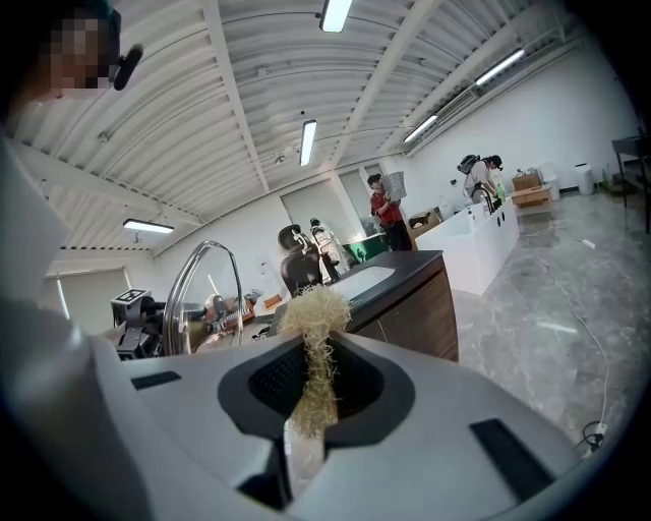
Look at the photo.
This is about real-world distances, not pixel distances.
From pixel (380, 193) to pixel (421, 193) it is 11.4 ft.
The distance separating pixel (263, 153) and pixel (390, 379) is roughly 10.7 ft.
In this image, the depth of pixel (263, 153) is roughly 7.9 ft.
By my estimate, pixel (380, 193) is 7.4 ft from the camera.
In camera coordinates, pixel (440, 256) has a depth of 1.9 ft.
Looking through the camera, pixel (354, 292) is about 2.1 ft away.
